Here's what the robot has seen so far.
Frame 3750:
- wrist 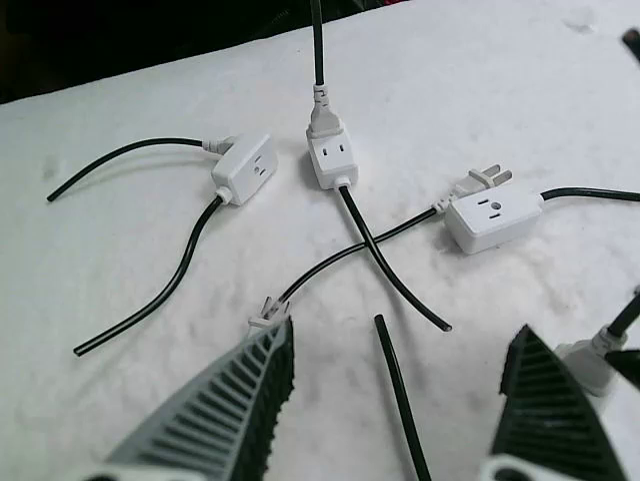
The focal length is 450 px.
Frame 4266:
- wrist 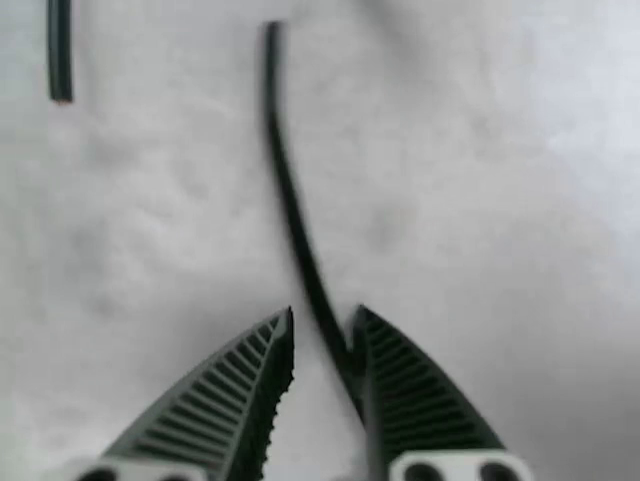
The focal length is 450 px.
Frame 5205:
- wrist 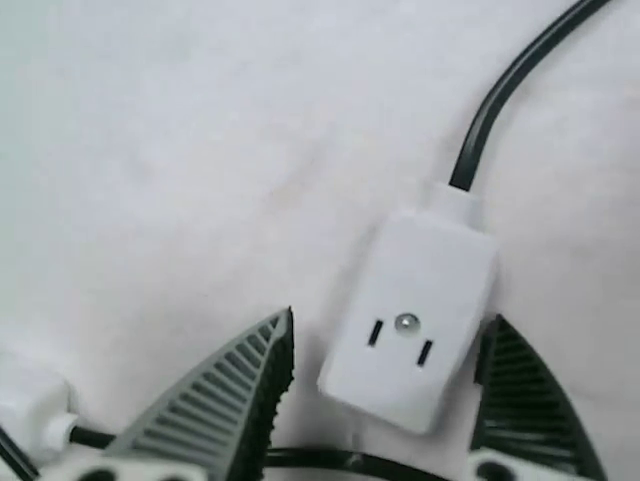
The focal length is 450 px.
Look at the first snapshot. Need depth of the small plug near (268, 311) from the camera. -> 0.257 m
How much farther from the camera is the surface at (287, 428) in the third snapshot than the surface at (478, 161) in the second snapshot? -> 0.025 m
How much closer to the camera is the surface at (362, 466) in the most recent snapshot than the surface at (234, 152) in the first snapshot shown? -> 0.170 m
